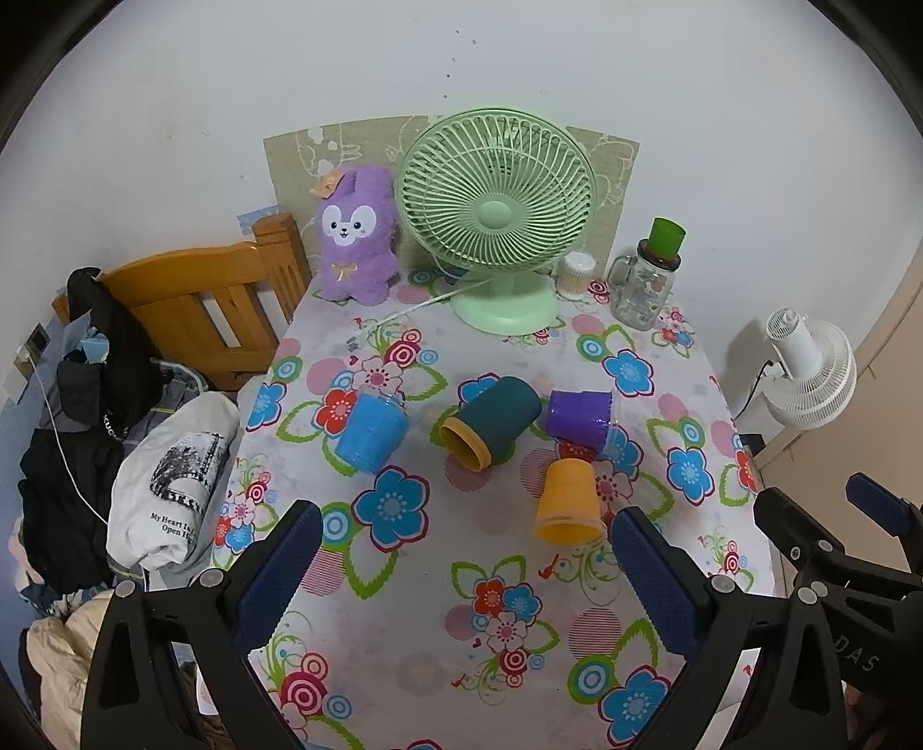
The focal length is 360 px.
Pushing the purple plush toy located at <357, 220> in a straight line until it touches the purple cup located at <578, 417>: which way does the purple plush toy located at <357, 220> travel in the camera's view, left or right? Right.
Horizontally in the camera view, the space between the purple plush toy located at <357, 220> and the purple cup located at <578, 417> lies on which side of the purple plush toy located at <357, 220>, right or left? Right.
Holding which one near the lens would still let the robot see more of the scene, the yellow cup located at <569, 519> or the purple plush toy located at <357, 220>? The yellow cup.
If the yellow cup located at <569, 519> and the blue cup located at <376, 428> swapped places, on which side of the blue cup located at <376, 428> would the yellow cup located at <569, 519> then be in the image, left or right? Left.
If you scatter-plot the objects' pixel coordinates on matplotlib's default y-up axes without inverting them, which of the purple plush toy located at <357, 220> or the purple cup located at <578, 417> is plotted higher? The purple cup.
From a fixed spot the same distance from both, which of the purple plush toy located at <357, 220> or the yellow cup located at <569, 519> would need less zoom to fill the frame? The purple plush toy.
